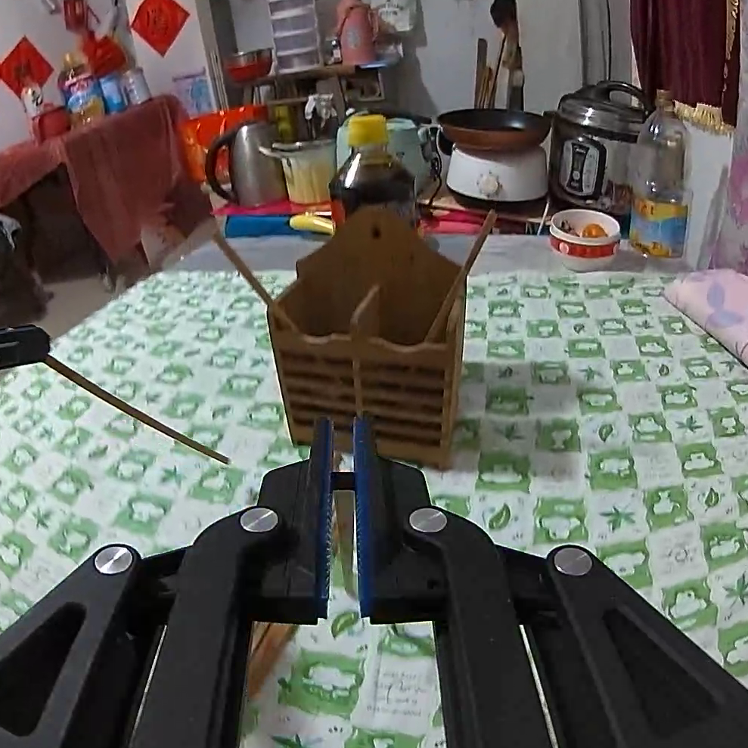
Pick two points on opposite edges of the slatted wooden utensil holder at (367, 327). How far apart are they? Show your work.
Actual size ≈ 14.7 cm
Edges: (269, 311), (462, 343)
Apparent size = √((462 - 269)² + (343 - 311)²) = 196 px
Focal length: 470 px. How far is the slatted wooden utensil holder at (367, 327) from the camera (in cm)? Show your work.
Distance = focal length · actual size / apparent size = 470 · 14.7 / 196 = 35.2 cm
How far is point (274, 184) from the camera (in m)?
1.18
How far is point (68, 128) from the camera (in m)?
1.55
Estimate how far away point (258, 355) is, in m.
0.55
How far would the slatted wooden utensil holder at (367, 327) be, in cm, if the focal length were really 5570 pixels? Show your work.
Distance = focal length · actual size / apparent size = 5570 · 14.7 / 196 = 417.8 cm
